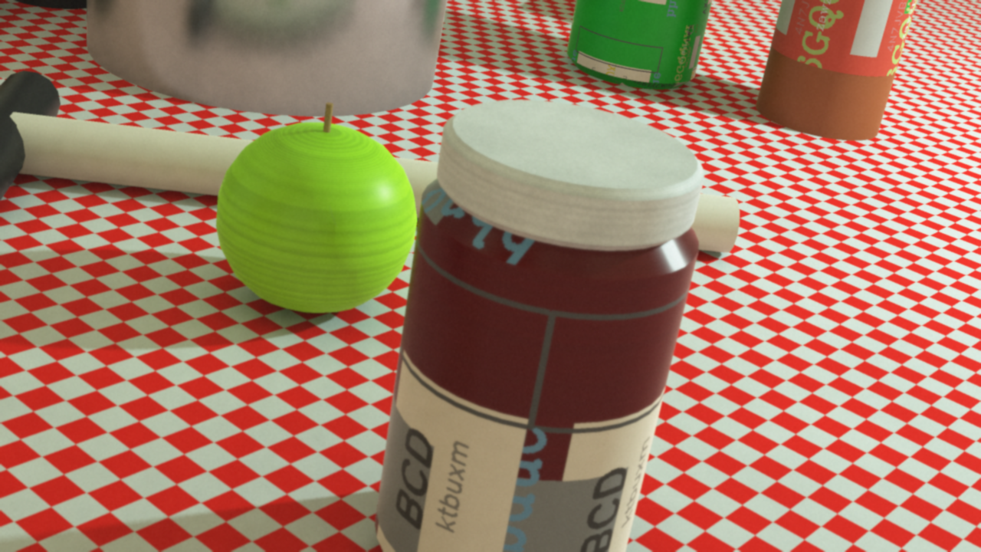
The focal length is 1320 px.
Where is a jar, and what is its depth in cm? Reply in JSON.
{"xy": [537, 330], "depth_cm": 29.7}
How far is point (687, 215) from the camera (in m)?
0.305
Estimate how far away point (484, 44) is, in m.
0.852
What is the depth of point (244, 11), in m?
0.639
